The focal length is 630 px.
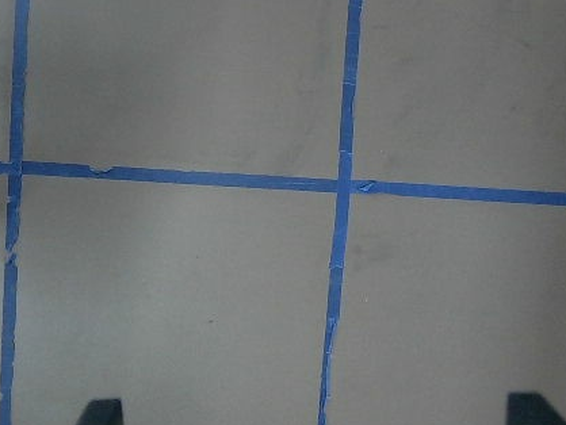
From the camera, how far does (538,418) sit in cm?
13.4

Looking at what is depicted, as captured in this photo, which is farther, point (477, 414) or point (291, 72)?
point (477, 414)

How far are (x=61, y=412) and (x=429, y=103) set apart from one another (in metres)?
0.352

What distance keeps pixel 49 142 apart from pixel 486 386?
14.52 inches

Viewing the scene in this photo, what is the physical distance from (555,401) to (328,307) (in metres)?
0.188

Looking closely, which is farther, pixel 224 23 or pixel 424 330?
pixel 424 330

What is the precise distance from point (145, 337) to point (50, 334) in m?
0.069

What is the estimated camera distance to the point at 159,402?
1.540 ft

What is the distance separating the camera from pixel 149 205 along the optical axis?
1.482 ft

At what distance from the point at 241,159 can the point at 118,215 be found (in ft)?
0.321

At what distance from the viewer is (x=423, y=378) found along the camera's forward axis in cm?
47.9

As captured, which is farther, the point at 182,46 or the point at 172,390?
the point at 172,390

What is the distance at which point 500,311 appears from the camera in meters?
0.477

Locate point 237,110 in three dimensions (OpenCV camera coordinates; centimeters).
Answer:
(-3.3, -7.3, 44.8)

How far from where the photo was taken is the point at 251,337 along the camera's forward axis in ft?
1.535

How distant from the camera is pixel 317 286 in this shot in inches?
18.35

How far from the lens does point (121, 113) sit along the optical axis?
0.443 m

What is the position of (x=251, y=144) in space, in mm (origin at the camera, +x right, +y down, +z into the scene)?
(-23, -49, 451)

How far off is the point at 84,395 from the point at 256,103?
24.9 centimetres

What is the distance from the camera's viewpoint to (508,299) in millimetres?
476

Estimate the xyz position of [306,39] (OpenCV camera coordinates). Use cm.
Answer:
(1.7, -12.3, 44.5)
